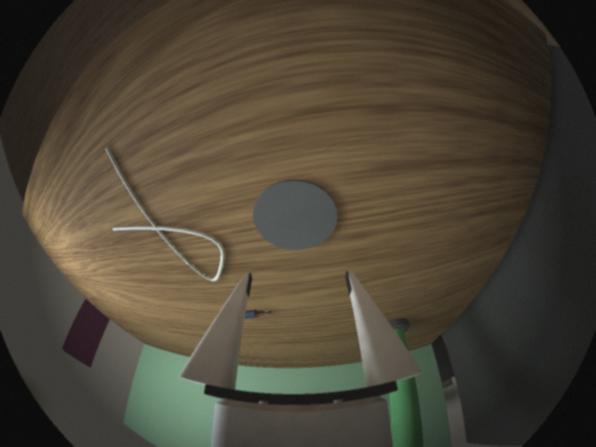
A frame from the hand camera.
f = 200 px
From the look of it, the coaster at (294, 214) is 7.7 inches from the camera.
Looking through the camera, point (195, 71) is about 4.4 inches away.
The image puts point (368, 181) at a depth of 6.9 inches.
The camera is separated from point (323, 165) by 6.6 inches.
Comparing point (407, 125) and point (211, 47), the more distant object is point (407, 125).
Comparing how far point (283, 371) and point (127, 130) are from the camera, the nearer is point (127, 130).
